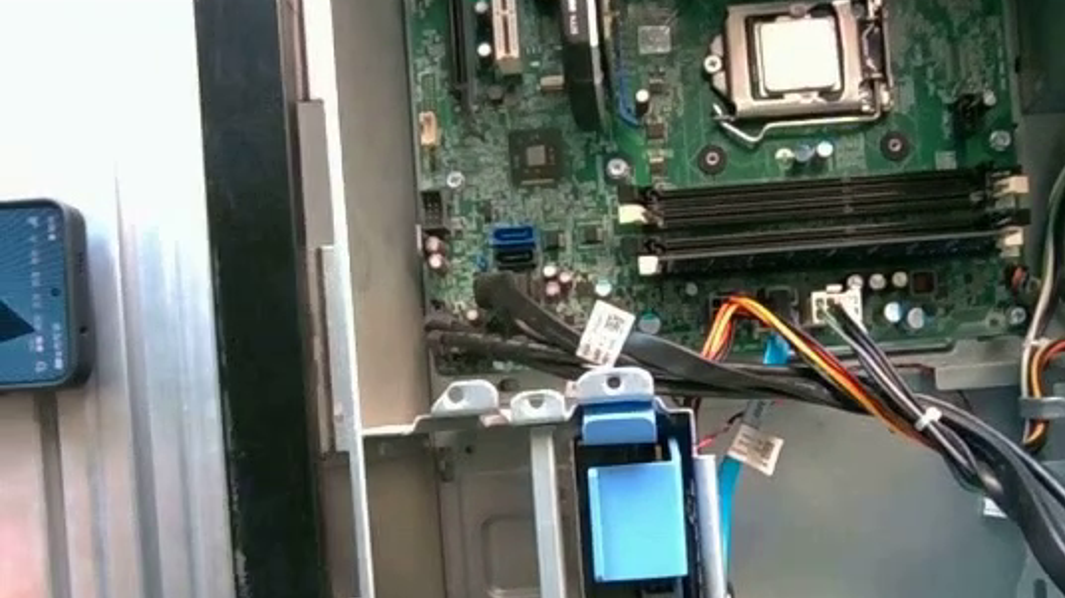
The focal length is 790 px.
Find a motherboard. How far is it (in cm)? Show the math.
Location: (678, 116)
Opposite edges: (416, 136), (1014, 136)
Size in the image = 1014 − 416 = 598 px
True size ≈ 24.3 cm
Distance = focal length × true size / size in the image = 790 × 24.3 / 598 = 32.1 cm
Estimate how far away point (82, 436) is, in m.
0.33
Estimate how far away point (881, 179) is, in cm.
31.3
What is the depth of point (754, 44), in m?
0.32
